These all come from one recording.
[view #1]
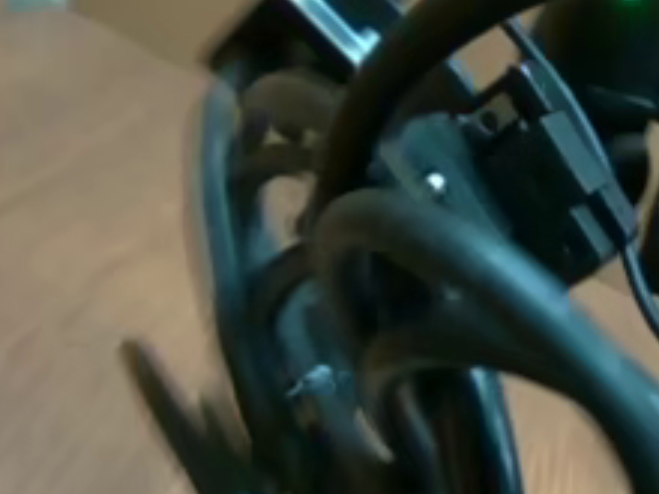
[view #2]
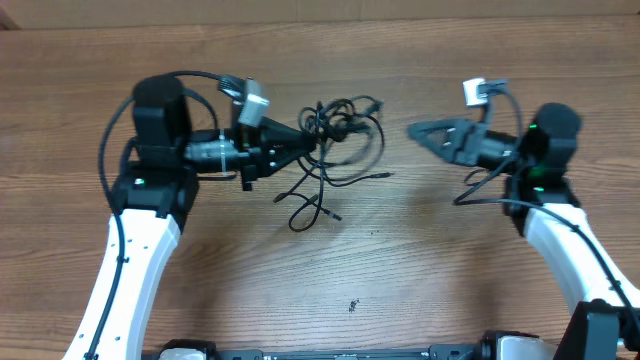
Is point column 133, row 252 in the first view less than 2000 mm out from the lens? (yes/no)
yes
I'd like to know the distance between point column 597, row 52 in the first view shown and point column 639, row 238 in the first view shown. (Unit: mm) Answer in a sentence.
Point column 639, row 238 in the first view shown lies at a distance from point column 597, row 52 in the first view shown of about 71 mm.
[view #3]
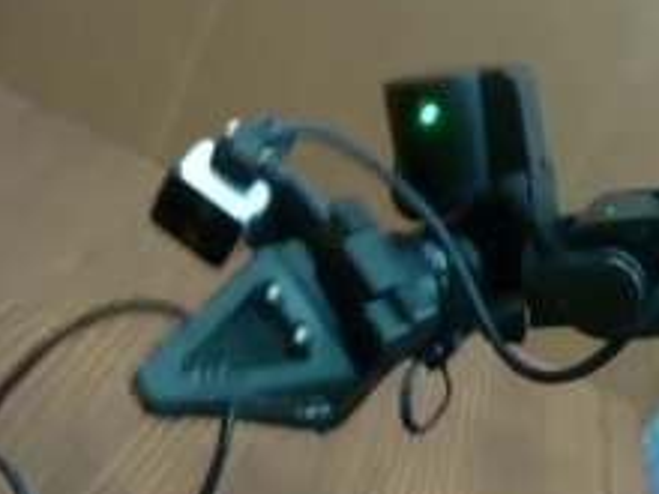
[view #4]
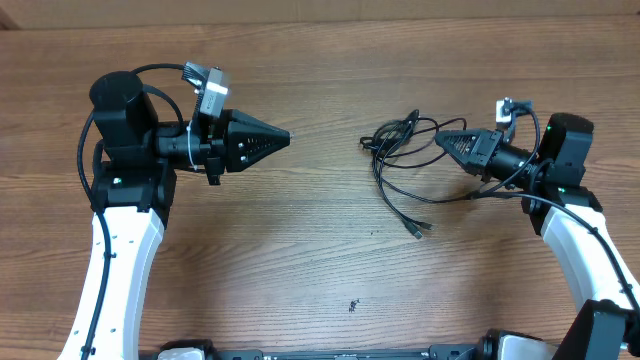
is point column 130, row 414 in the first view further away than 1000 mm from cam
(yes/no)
no
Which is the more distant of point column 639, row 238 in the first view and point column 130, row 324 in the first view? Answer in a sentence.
Of the two, point column 639, row 238 in the first view and point column 130, row 324 in the first view, the farther is point column 130, row 324 in the first view.
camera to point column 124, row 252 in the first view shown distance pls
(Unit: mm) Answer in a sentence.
Looking through the camera, point column 124, row 252 in the first view shown is about 723 mm away.
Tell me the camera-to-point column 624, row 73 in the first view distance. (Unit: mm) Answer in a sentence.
Point column 624, row 73 in the first view sits 341 mm from the camera.
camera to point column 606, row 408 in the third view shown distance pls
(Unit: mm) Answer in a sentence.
Point column 606, row 408 in the third view shown lies at roughly 983 mm from the camera.
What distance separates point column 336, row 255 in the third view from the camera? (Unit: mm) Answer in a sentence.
The depth of point column 336, row 255 in the third view is 401 mm.
